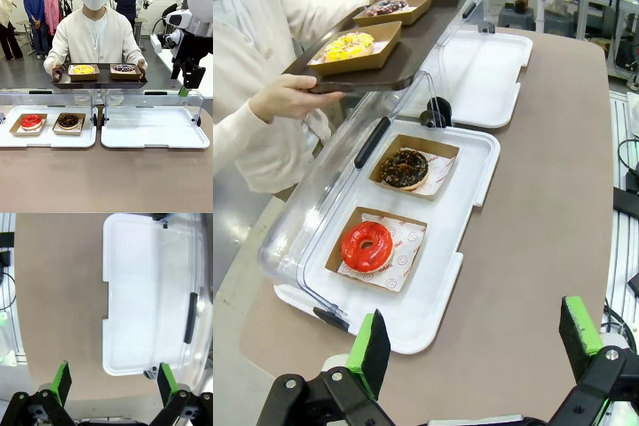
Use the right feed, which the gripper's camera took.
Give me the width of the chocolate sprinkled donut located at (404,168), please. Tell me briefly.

About 0.095 m, judging by the image.

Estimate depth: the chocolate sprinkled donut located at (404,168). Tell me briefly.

Approximately 0.616 m.

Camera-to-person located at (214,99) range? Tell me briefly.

Depth: 0.513 m.

